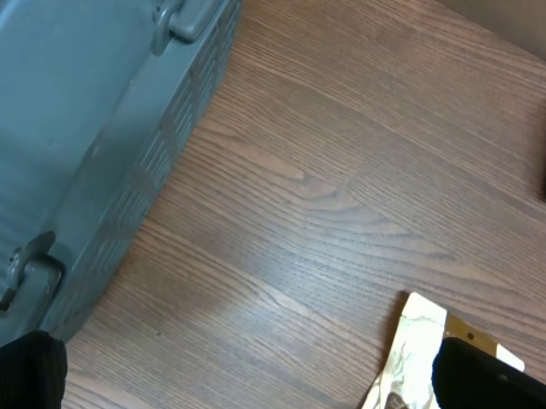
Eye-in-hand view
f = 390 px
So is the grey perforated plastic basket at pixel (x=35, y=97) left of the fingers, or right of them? left
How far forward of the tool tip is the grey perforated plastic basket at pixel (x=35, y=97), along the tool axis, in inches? 13.5
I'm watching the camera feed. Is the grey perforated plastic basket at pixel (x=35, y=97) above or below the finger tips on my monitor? above
